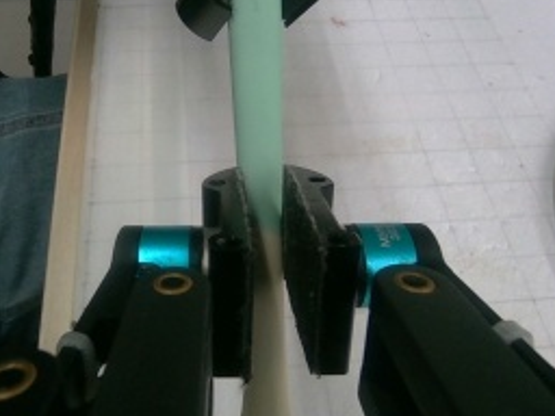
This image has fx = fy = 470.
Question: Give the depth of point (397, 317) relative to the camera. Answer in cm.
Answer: The distance from the camera to point (397, 317) is 6.6 cm.

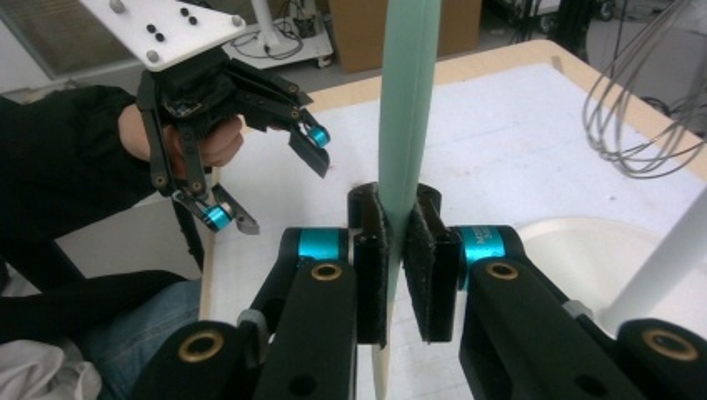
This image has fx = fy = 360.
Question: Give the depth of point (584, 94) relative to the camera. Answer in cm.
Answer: The distance from the camera to point (584, 94) is 48.9 cm.

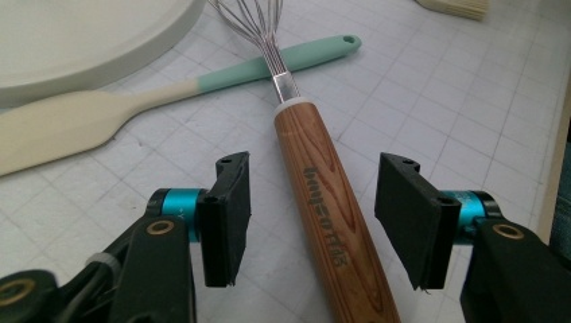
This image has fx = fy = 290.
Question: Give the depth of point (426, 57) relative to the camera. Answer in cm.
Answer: The distance from the camera to point (426, 57) is 18.9 cm.

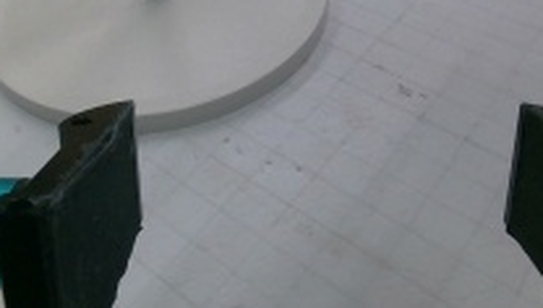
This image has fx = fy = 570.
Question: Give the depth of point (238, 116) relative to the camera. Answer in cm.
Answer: The distance from the camera to point (238, 116) is 28.5 cm.

